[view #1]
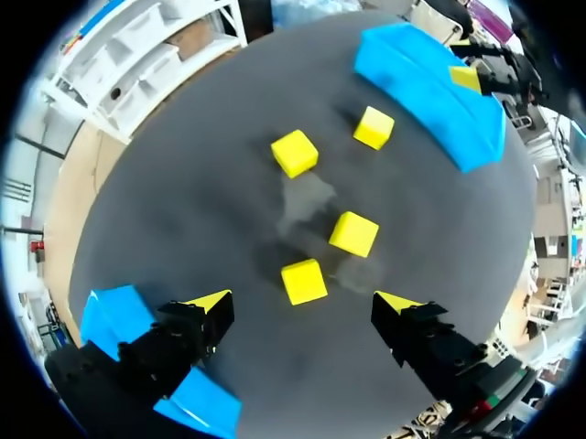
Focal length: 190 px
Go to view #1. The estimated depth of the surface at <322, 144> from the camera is 19 cm.
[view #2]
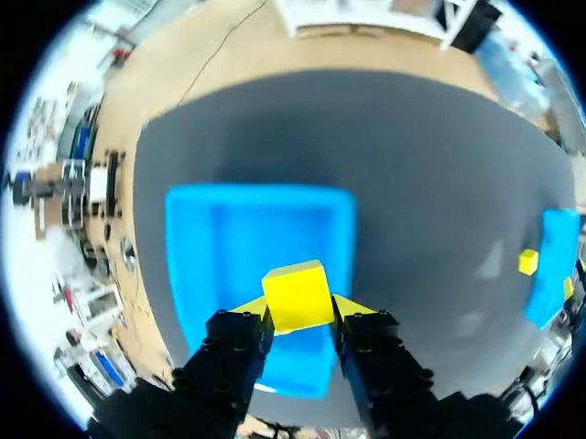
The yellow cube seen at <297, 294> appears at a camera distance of 10 cm.
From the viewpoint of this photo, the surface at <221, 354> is 6 cm away.
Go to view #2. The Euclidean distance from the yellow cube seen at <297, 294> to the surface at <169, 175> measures 26 cm.
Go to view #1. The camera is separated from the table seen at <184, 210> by 18 cm.
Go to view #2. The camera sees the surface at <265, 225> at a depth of 21 cm.
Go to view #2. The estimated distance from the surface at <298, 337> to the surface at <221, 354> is 19 cm.
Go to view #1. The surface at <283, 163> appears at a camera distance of 16 cm.
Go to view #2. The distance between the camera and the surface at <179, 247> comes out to 17 cm.
